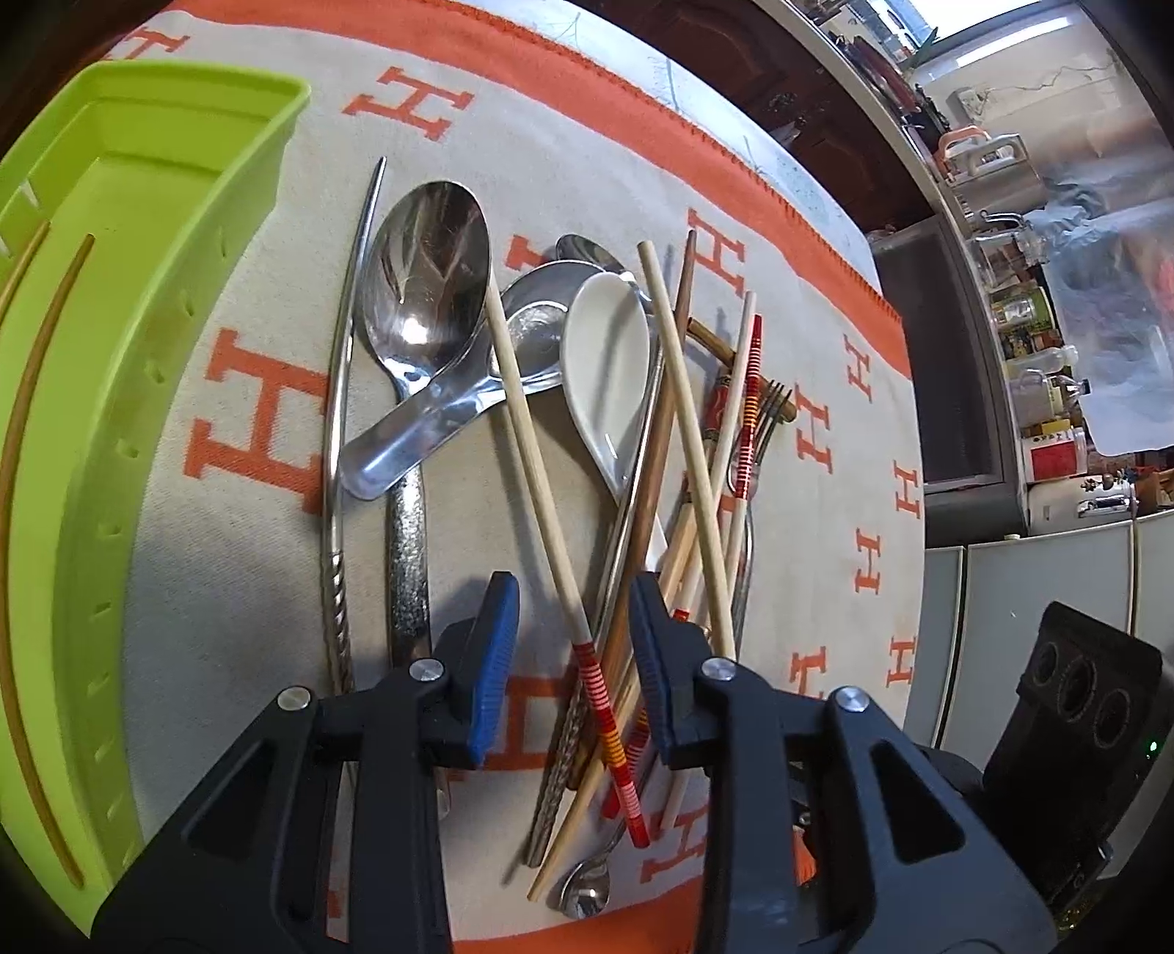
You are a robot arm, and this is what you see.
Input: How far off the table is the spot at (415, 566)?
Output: Its height is 0.0 in.
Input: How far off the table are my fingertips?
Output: I'd estimate 0.6 in.
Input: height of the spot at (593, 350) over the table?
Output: It's 0.6 in up.
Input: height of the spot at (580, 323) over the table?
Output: Its height is 0.8 in.
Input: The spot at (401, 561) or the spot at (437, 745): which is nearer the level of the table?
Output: The spot at (401, 561) is lower.
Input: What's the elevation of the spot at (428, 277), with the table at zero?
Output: Its height is 0.7 in.
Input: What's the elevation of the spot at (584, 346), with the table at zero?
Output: It's 0.7 in up.
